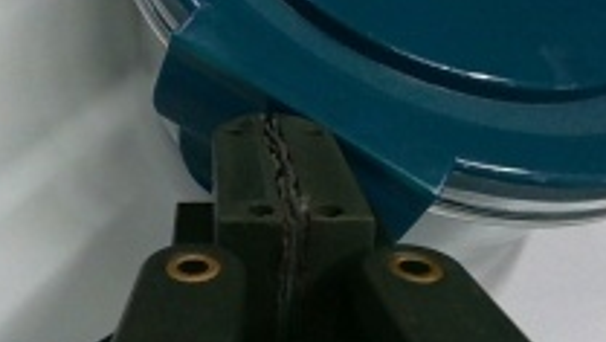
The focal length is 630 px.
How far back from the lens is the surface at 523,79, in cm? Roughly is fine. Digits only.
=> 11
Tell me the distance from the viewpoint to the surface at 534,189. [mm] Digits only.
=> 98
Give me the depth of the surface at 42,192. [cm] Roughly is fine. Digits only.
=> 15
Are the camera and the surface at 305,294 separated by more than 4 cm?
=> Yes
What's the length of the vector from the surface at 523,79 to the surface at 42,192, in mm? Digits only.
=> 112
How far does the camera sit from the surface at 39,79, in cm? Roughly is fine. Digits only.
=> 17
